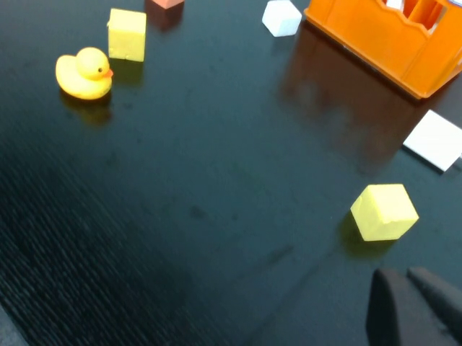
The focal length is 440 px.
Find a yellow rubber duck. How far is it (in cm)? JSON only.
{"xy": [84, 71], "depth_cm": 39.2}
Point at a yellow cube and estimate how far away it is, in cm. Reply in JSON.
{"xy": [384, 211], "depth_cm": 36.2}
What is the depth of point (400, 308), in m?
0.092
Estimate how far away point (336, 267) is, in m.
0.361
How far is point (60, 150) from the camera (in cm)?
36.9
